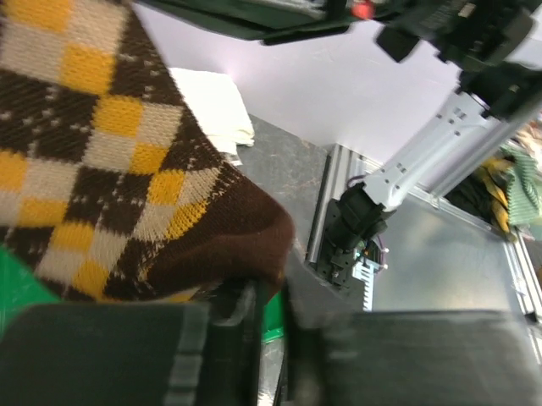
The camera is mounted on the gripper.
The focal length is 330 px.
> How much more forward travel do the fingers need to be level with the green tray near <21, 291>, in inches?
~4 inches.
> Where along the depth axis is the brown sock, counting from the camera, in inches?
~5 inches.
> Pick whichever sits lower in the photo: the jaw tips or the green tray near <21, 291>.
The green tray near <21, 291>.
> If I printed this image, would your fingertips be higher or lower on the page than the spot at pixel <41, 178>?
Lower.
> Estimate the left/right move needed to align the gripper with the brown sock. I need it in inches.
2 inches left.
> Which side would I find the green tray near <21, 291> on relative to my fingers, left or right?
Left.
